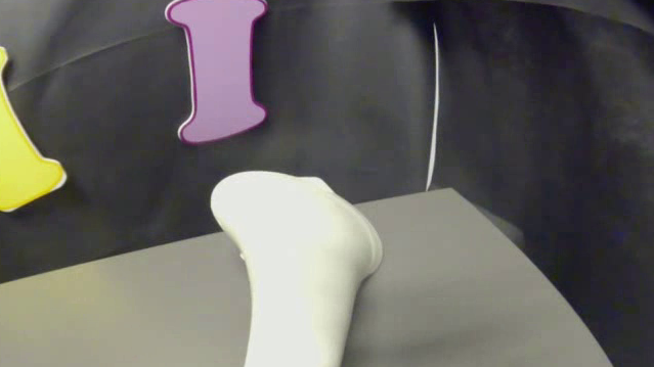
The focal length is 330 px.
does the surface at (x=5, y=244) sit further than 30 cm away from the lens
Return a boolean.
true
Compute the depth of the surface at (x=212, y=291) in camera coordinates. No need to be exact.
Approximately 20 cm.
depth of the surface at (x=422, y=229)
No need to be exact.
I'd estimate 26 cm.
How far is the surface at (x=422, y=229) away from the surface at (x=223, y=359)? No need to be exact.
It's about 19 cm.
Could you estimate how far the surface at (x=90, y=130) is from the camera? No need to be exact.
It's 42 cm away.
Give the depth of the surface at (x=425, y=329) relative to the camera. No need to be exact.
The camera is 16 cm from the surface at (x=425, y=329).
